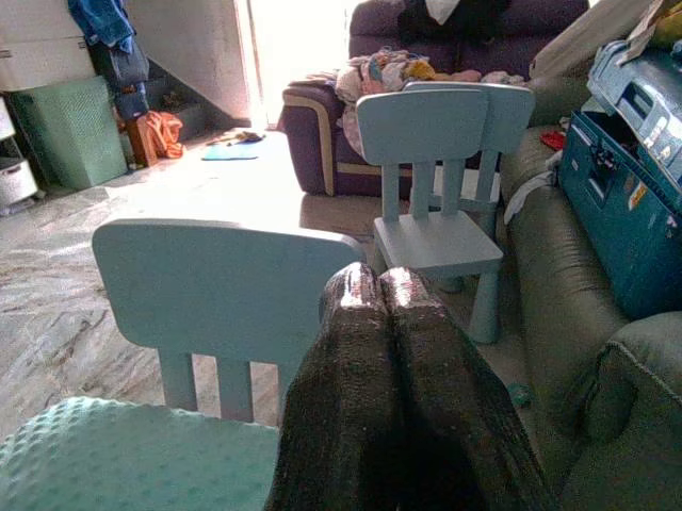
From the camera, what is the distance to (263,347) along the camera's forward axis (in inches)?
23.09

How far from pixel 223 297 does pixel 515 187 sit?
974 mm

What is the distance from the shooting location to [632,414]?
22.11 inches

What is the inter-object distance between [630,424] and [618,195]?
1.203 ft

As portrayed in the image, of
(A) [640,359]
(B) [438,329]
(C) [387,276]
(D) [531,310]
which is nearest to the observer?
(B) [438,329]

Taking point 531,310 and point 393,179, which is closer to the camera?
point 531,310

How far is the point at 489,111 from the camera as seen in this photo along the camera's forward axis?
1.19 m

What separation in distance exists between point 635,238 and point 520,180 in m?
0.63

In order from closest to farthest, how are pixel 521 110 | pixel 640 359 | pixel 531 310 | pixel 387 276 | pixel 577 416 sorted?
pixel 387 276
pixel 640 359
pixel 577 416
pixel 531 310
pixel 521 110

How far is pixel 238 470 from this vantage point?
462 millimetres

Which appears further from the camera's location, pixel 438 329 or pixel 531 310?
pixel 531 310

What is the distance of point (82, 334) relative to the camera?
4.425 ft

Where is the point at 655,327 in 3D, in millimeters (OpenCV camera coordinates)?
(377, 89, 515)

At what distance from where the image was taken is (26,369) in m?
1.23

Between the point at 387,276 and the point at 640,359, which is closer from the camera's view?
the point at 387,276

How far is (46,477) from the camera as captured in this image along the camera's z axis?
466 millimetres

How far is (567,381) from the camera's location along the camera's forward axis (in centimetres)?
67.1

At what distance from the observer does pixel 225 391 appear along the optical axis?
0.63 m

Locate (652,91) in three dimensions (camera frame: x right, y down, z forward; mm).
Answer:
(508, -264, 701)

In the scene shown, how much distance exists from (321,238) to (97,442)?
349 millimetres

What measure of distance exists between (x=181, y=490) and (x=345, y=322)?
0.46 m

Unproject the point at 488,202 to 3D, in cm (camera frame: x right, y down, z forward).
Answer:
(46.7, -15.8, 135.9)

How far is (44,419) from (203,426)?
217 mm
